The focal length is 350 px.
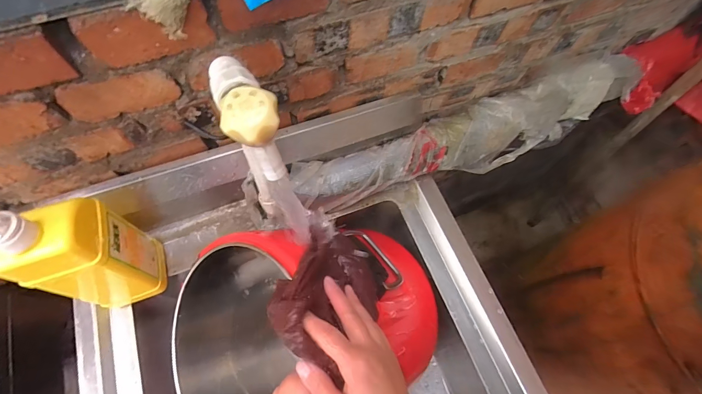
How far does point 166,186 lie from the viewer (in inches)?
19.97

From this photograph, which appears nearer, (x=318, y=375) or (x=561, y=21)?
(x=318, y=375)

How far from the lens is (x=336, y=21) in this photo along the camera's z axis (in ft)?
1.297

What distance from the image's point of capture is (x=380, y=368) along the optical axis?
299 mm

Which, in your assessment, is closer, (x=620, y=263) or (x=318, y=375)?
(x=318, y=375)

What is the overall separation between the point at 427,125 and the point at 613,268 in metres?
0.353

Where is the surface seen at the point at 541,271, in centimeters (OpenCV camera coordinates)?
(40.0, 15.8, 72.7)

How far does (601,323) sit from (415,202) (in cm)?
33.3

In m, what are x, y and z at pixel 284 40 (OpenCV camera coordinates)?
(-0.075, -0.177, 0.392)

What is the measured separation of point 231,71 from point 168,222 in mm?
331

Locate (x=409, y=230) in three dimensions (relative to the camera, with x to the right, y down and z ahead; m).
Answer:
(0.100, 0.058, 0.596)

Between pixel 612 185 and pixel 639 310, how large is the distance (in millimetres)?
910

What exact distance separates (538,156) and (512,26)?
89.1cm

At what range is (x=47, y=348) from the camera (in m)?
0.664

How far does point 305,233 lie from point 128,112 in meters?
0.245

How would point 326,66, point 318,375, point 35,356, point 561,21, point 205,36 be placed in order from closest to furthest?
point 318,375, point 205,36, point 326,66, point 561,21, point 35,356

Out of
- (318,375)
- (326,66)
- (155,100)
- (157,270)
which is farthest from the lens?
(157,270)

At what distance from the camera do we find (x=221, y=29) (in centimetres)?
35.6

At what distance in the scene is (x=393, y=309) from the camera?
1.539 feet

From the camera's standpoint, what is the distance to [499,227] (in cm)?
138.8

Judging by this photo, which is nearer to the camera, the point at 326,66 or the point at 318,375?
the point at 318,375

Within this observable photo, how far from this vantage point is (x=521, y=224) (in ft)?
4.689

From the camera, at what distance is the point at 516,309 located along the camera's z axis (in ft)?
2.732
